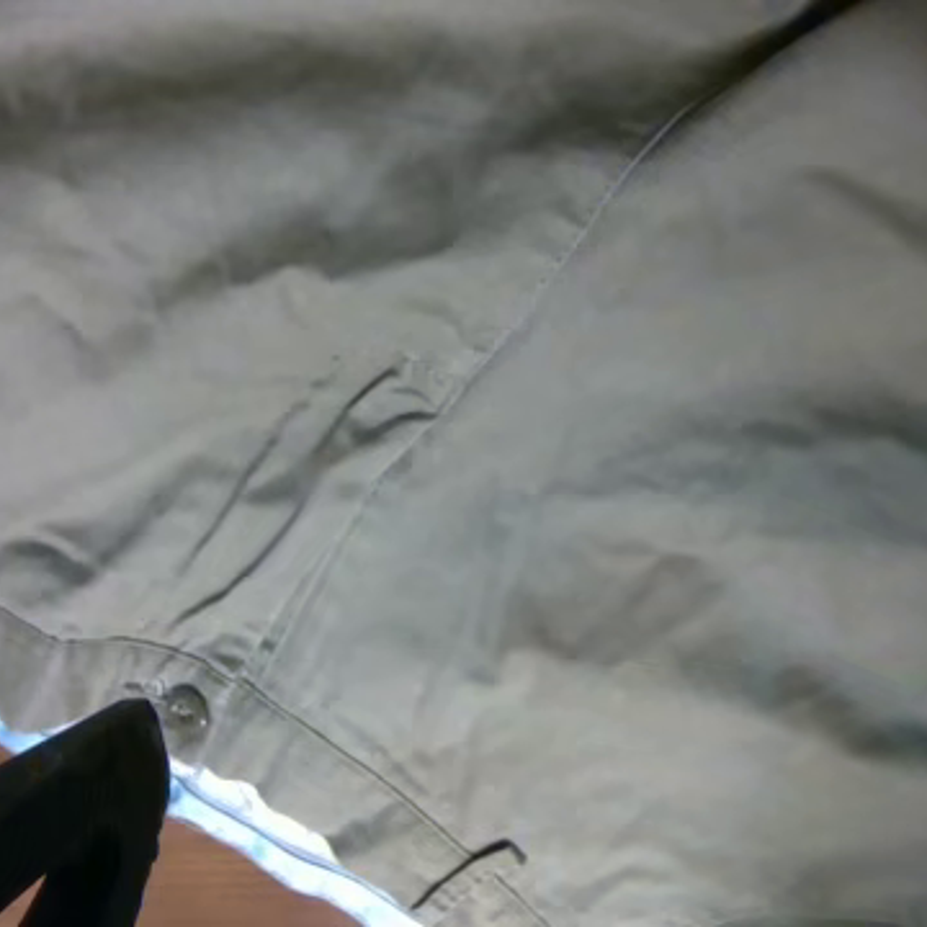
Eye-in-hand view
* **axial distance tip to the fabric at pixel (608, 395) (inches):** 5.4
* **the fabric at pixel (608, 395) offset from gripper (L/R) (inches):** right 0.4
